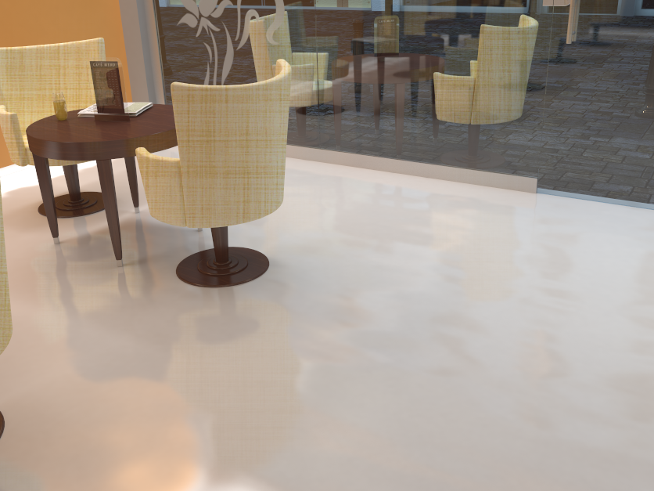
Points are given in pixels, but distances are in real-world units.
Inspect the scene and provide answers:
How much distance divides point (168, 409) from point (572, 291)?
74.5 inches

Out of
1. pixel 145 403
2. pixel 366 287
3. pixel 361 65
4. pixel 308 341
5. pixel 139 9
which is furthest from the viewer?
pixel 139 9

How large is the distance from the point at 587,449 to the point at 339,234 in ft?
6.56

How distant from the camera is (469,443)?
7.48ft

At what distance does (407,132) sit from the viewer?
480 centimetres

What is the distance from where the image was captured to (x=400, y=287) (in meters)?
3.32

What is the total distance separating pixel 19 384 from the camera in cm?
267

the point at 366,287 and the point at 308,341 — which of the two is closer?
the point at 308,341

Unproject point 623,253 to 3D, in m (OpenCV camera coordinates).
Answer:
(1.53, 0.04, 3.60)

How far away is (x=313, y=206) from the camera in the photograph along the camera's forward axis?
4379mm

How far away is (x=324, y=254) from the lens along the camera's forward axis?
3699 mm

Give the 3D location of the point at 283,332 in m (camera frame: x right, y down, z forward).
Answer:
(-0.19, 0.37, 2.96)

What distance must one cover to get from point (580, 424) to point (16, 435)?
6.29 ft

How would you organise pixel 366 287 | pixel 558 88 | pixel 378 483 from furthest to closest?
pixel 558 88 > pixel 366 287 > pixel 378 483

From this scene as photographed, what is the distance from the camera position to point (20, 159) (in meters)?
4.12

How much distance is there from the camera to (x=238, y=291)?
333 cm

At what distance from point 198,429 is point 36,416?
0.60 metres

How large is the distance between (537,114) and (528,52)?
0.38 metres

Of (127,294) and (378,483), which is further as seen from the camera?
(127,294)

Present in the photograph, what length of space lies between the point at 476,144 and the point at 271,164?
190 centimetres

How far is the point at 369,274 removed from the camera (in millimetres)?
3456

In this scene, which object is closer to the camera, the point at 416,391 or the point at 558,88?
the point at 416,391

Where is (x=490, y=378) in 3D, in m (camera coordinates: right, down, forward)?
(0.61, 0.50, 2.61)
